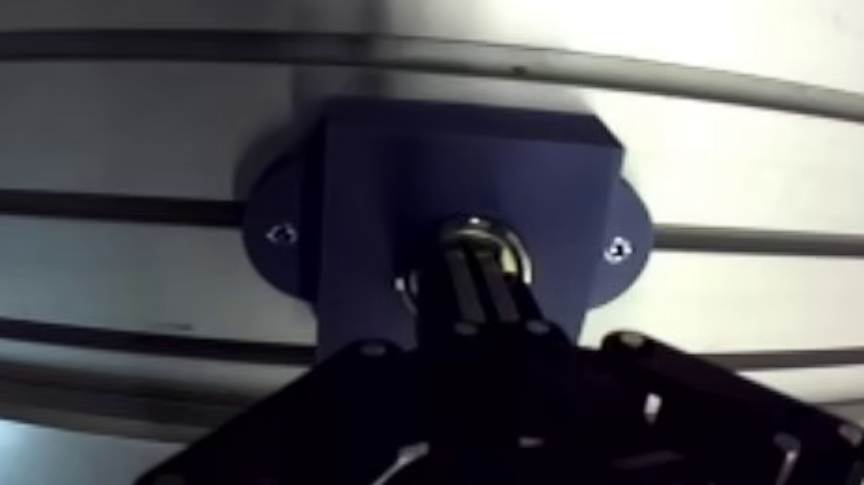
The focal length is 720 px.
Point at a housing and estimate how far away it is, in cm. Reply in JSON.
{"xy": [376, 178], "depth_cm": 17.3}
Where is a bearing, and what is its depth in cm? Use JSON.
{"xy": [482, 237], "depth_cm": 17.5}
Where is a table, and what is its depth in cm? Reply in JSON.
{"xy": [21, 112], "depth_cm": 19.3}
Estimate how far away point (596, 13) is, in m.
0.176
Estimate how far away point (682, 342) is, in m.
0.224
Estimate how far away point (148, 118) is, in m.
0.193
